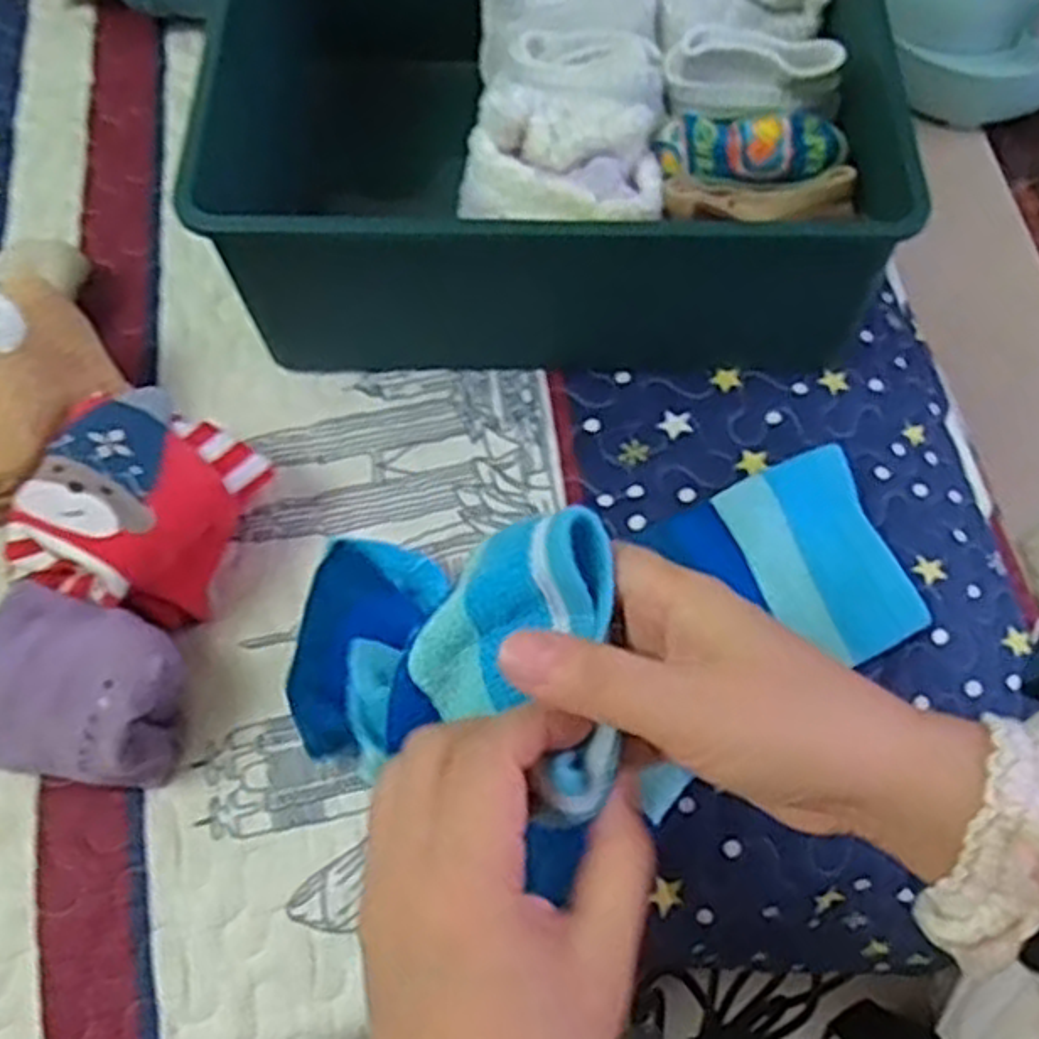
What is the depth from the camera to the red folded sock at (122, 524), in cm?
43.2
